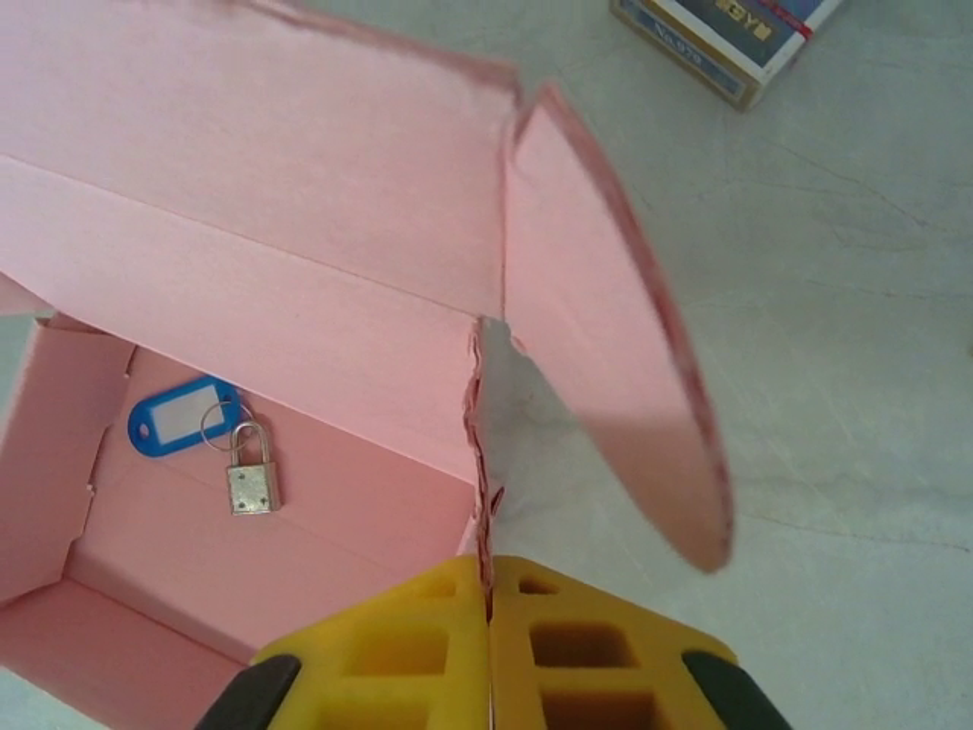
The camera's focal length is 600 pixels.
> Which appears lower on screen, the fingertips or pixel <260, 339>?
The fingertips are lower in the image.
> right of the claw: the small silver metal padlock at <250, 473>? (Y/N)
N
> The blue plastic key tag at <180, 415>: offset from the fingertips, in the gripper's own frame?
The hand-frame displacement from the fingertips to the blue plastic key tag at <180, 415> is 11.4 cm left, 4.2 cm down and 12.3 cm forward.
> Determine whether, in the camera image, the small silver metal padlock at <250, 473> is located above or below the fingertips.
The small silver metal padlock at <250, 473> appears above the fingertips in the camera image.
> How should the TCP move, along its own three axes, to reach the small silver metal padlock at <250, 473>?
The TCP reaches the small silver metal padlock at <250, 473> after a tool-frame translation of 8.4 cm left, 5.5 cm down and 10.6 cm forward.
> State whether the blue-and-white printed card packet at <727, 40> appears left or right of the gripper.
Aligning the TCP with the blue-and-white printed card packet at <727, 40> requires a shift to the right.
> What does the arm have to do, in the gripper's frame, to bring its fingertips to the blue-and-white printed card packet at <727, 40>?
In the tool frame, the offset from the fingertips to the blue-and-white printed card packet at <727, 40> is 7.1 cm right, 8.2 cm up and 13.1 cm forward.
